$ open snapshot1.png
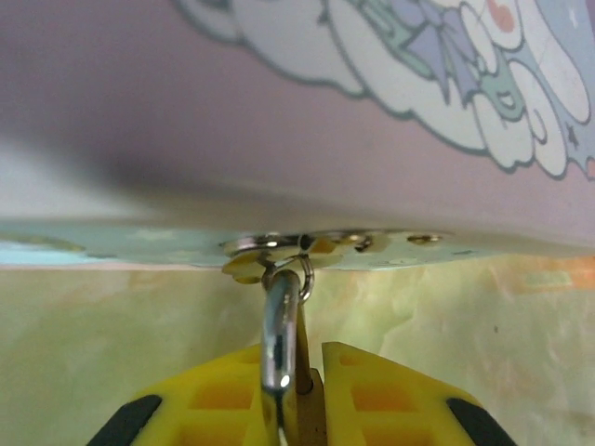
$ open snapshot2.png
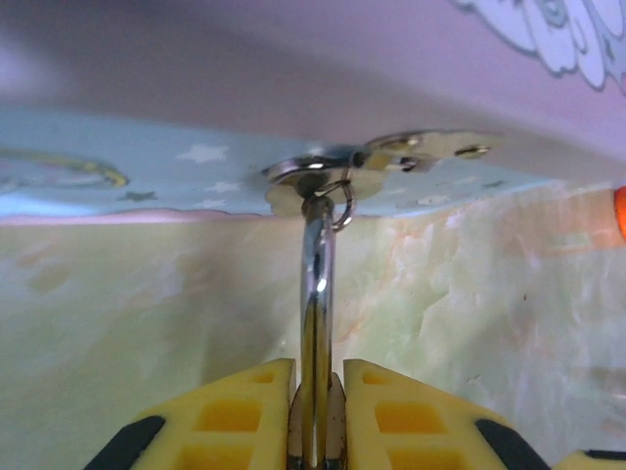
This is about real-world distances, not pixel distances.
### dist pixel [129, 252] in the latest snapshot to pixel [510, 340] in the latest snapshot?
Measured in 3D, the distance from pixel [129, 252] in the latest snapshot to pixel [510, 340] in the latest snapshot is 17.1 centimeters.

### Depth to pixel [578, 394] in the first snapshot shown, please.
Seen from the camera, pixel [578, 394] in the first snapshot shown lies at a depth of 22.9 centimeters.

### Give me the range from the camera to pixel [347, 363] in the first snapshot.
As far as I can tell, pixel [347, 363] in the first snapshot is 7.9 centimeters from the camera.

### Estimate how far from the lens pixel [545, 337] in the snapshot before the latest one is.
Relative to the camera, pixel [545, 337] in the snapshot before the latest one sits at a depth of 21.7 centimeters.

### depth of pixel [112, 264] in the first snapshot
From the lens, pixel [112, 264] in the first snapshot is about 8.3 centimeters away.

